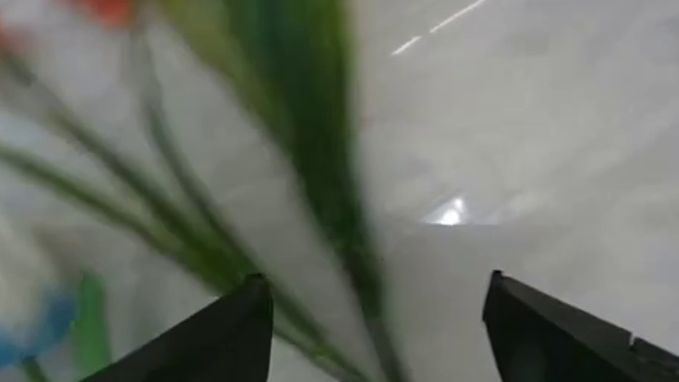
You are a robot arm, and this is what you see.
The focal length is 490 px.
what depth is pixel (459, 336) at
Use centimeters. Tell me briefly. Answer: 15.3 centimeters, roughly.
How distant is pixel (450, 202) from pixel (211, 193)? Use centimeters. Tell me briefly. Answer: I get 7.5 centimeters.
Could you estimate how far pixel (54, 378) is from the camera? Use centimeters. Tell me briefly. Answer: Close to 14.7 centimeters.
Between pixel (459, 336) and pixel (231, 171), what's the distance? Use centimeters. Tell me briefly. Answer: I get 8.9 centimeters.
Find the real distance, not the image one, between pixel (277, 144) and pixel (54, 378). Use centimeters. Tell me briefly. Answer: Straight line: 10.1 centimeters.
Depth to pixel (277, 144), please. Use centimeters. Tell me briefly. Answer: The depth is 15.1 centimeters.
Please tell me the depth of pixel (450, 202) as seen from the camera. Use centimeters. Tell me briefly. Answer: 15.2 centimeters from the camera.
